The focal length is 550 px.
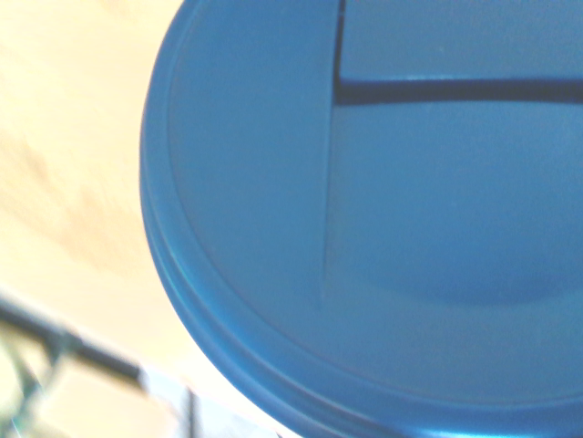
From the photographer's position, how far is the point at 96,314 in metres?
0.44

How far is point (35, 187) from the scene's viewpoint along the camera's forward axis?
0.40 metres

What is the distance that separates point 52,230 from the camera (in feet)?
1.36

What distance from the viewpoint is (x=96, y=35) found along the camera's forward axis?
0.37m

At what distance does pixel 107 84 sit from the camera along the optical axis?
0.38 metres

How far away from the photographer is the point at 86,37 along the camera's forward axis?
1.213ft

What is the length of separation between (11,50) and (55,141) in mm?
65

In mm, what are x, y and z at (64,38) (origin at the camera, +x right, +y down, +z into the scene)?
(-151, -115, 368)

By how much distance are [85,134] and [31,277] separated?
12.1 centimetres

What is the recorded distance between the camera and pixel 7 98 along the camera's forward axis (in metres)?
0.38

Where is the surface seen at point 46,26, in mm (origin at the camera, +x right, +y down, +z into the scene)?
(-161, -122, 364)

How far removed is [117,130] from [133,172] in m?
0.03

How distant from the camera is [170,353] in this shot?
46.1 centimetres

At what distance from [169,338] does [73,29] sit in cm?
24.5

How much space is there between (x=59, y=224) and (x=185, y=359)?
15.0 cm

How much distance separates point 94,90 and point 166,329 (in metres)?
0.20

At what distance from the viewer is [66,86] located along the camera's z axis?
379 millimetres

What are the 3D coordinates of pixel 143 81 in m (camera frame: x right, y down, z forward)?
(-0.104, -0.091, 0.385)
